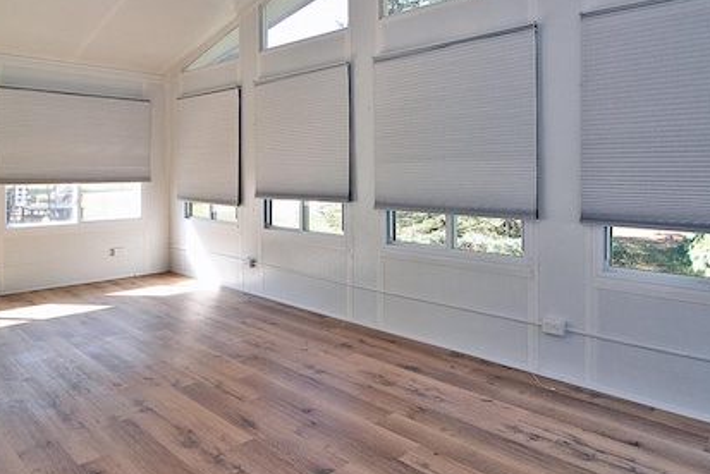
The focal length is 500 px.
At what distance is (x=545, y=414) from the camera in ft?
9.76

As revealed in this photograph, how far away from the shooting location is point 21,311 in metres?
5.47

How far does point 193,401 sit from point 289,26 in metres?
3.81

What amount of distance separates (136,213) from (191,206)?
2.54 feet

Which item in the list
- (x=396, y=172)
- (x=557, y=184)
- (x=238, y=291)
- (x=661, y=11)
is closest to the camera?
(x=661, y=11)

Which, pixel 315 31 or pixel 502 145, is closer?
pixel 502 145

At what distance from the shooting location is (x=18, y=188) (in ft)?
20.4

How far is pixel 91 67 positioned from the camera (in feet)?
21.1

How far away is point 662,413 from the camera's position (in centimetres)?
293

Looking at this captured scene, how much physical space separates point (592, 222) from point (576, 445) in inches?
52.1

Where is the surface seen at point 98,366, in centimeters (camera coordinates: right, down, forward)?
(-185, 92, 392)

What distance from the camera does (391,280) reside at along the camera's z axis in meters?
4.45

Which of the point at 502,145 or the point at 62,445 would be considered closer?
the point at 62,445

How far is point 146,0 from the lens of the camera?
5.05 meters

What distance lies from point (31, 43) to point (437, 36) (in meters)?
4.65

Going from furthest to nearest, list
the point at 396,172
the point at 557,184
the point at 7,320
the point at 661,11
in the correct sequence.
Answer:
the point at 7,320 → the point at 396,172 → the point at 557,184 → the point at 661,11

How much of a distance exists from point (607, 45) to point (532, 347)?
2079 millimetres

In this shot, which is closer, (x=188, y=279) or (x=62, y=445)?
(x=62, y=445)

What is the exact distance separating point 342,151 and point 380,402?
7.72 feet

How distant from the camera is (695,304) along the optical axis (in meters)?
2.81

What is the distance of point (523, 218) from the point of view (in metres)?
3.43

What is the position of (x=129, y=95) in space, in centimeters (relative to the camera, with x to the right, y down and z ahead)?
(-298, -191, 679)

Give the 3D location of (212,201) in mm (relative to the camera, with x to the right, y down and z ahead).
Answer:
(-1750, -461, 6374)
